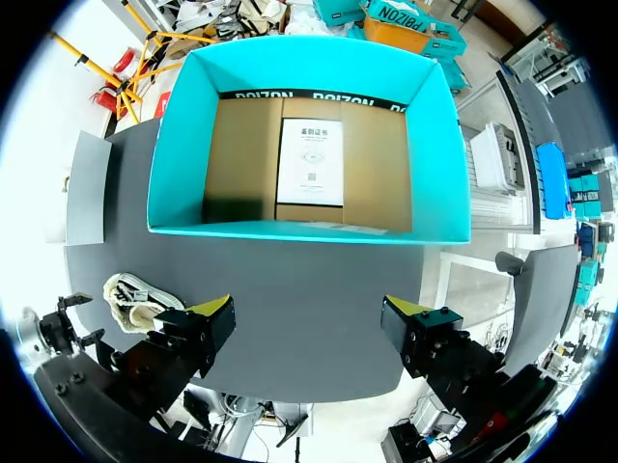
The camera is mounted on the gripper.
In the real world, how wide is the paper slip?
Approximately 0.109 metres.
